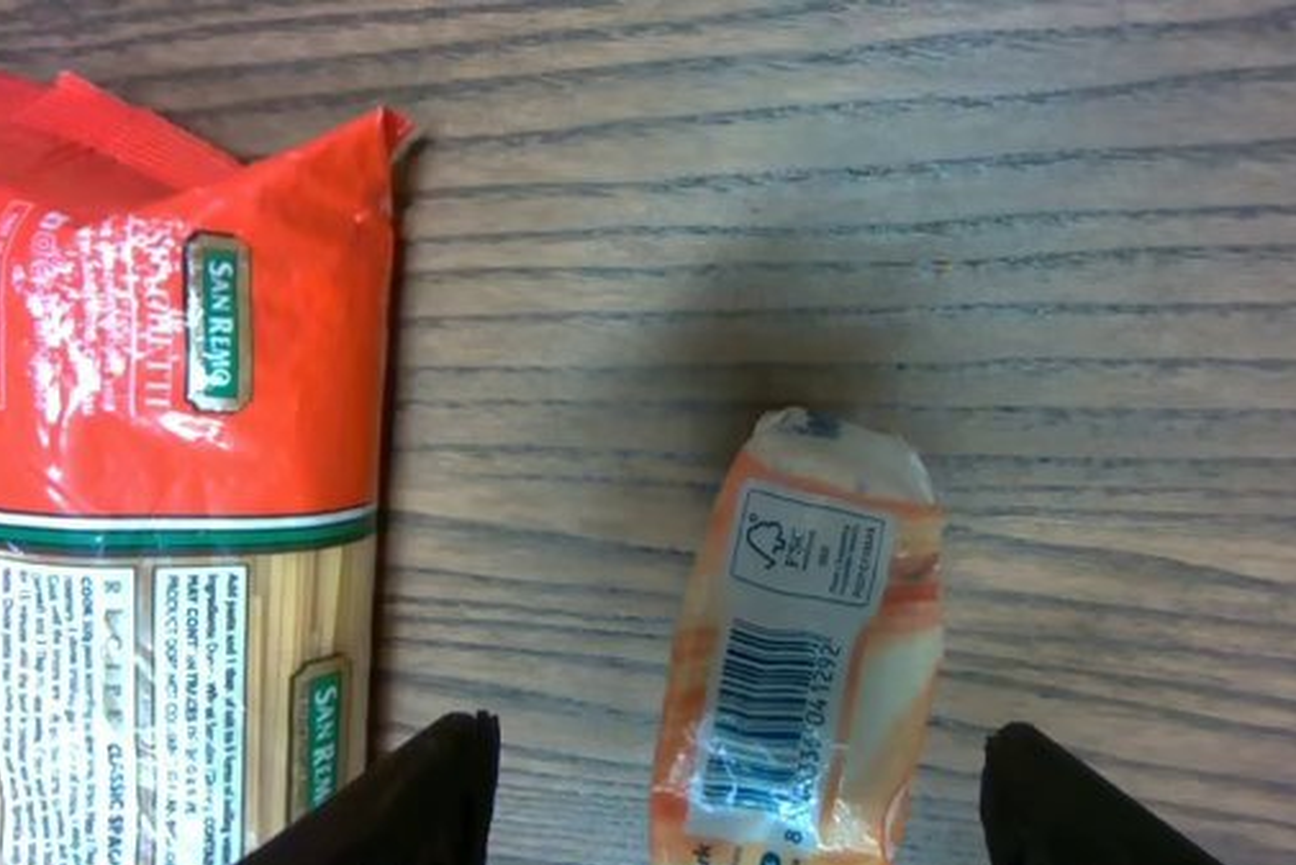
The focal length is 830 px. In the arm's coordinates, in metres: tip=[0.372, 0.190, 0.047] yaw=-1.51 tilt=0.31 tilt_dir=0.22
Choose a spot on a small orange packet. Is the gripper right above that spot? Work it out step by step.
Small orange packet: at (799, 673)
Where the gripper would land: (738, 758)
Gap right in the picture ≈ 0.007 m
Gap up in the picture ≈ 0.011 m
Picture right, in the arm's axes = (cos(yaw), sin(yaw)) = (cos(-1.51), sin(-1.51)) = (0.061, -0.998)
Picture up, in the arm's axes = (-sin(yaw), cos(yaw)) = (0.998, 0.061)
Move = gap right × picture right + gap up × picture up = 0.007 × (0.061, -0.998) + 0.011 × (0.998, 0.061) = (0.011, -0.006) m
Target = tip + move = (0.372, 0.190) + (0.011, -0.006) = (0.383, 0.184) m
Length of the move = √(0.011² + (-0.006)²) = 0.013 m
Lined up (within 0.02 m)? 0.013 < 0.02, so yes
